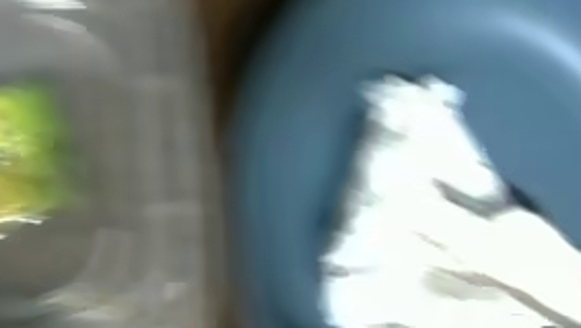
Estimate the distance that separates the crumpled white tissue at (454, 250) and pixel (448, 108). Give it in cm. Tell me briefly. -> 5.8 cm or so.
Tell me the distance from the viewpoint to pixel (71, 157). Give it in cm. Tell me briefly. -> Around 23.9 cm.
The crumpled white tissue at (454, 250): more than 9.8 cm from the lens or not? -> yep
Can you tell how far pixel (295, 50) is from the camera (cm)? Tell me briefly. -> I'd say 21.5 cm.
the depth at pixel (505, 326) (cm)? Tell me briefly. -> Depth: 23.0 cm.
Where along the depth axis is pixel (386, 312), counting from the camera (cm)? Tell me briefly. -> That's 22.5 cm.
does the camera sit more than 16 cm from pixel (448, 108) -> yep
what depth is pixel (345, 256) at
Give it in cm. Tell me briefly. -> Looks like 22.4 cm.
